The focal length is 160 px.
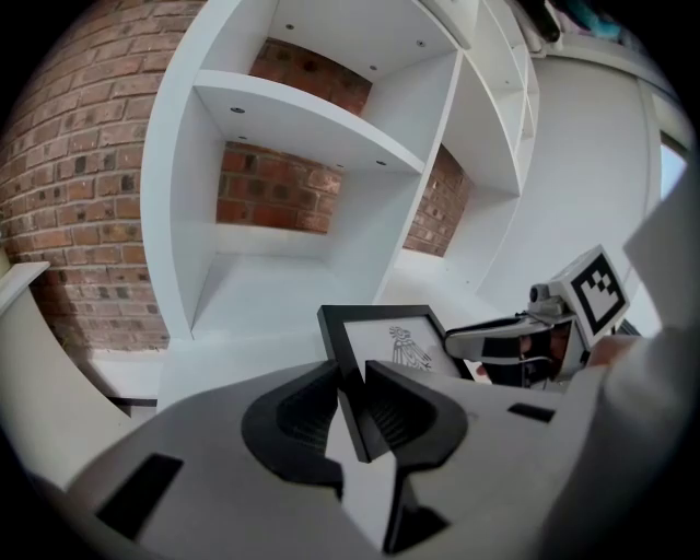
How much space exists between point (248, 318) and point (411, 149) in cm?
32.6

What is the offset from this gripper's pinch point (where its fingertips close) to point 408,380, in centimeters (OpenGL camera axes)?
(2.3, 0.0, 3.2)

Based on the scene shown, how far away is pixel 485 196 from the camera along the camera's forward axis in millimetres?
618

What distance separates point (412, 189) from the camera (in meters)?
0.201

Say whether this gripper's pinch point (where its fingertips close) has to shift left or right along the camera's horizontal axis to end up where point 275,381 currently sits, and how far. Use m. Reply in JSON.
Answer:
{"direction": "left", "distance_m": 0.047}

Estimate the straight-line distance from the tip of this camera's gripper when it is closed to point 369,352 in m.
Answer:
0.019

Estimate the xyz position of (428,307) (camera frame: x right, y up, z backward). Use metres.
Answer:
(0.093, -0.033, -0.185)

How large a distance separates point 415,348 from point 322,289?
0.675ft

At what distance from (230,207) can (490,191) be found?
103.0 cm

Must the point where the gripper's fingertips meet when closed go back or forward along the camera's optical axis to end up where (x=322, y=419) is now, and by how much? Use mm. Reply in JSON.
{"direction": "back", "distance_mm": 25}

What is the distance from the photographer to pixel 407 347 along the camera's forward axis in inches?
5.56

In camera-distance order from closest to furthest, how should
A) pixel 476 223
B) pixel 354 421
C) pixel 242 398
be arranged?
pixel 242 398, pixel 354 421, pixel 476 223

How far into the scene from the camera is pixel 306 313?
23.6 cm

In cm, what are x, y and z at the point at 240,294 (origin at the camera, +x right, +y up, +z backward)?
(-16.7, -2.2, -22.2)

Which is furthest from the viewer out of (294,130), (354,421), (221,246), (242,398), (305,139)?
(221,246)

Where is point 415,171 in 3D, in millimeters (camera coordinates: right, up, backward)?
(85, 144, -186)

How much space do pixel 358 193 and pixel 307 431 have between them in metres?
0.346

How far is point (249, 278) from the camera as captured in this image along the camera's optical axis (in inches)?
10.47

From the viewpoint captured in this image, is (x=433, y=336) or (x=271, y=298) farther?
(x=271, y=298)

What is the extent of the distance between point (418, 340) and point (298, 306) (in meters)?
0.175

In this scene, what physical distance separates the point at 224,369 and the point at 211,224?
0.250m

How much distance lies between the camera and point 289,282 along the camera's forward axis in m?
0.292

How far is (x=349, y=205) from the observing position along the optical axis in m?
0.327

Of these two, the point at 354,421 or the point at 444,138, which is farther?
the point at 444,138

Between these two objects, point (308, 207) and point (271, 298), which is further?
point (308, 207)

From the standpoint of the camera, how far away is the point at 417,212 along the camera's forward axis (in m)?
0.675

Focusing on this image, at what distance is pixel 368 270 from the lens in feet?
0.916
